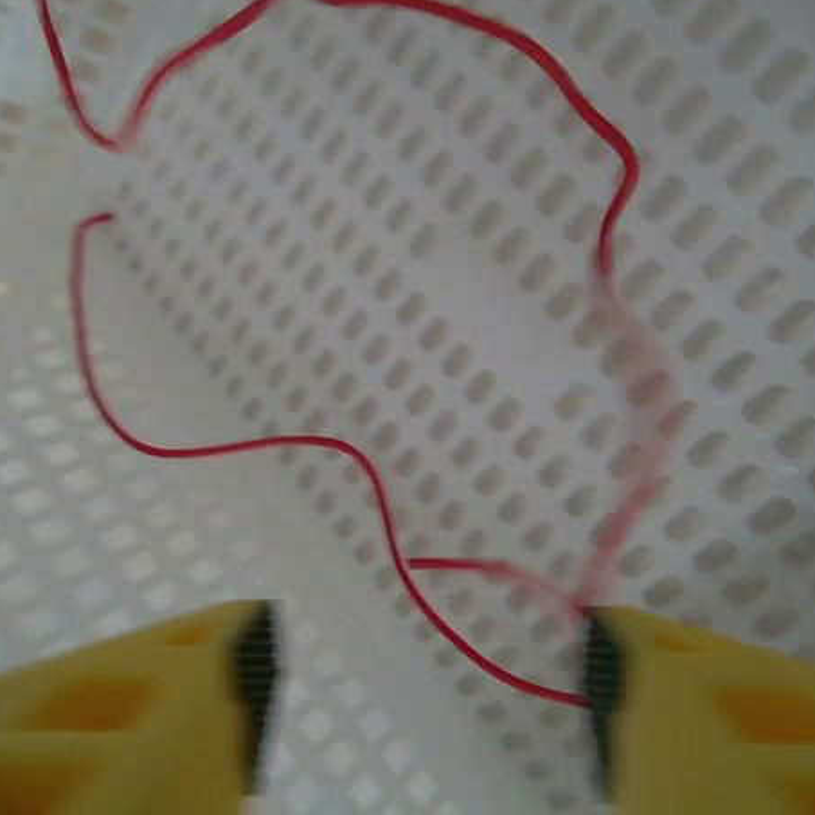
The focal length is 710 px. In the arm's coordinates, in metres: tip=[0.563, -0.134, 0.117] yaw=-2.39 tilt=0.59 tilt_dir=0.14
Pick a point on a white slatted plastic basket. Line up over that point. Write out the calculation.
White slatted plastic basket: at (358, 202)
Going straight down, the gripper lands at: (601, 485)
Gap right in the image ≈ -0.066 m
Gap up in the image ≈ 0.069 m
Image right, in the arm's axes = (cos(yaw), sin(yaw)) = (cos(-2.39), sin(-2.39)) = (-0.731, -0.683)
Image up, in the arm's axes = (-sin(yaw), cos(yaw)) = (0.683, -0.731)
Move = gap right × image right + gap up × image up = -0.066 × (-0.731, -0.683) + 0.069 × (0.683, -0.731) = (0.095, -0.005) m
Target = tip + move = (0.563, -0.134) + (0.095, -0.005) = (0.658, -0.139) m
Length of the move = √(0.095² + (-0.005)²) = 0.095 m
Lined up before moving (within 0.02 m)? 0.095 ≥ 0.02, so no
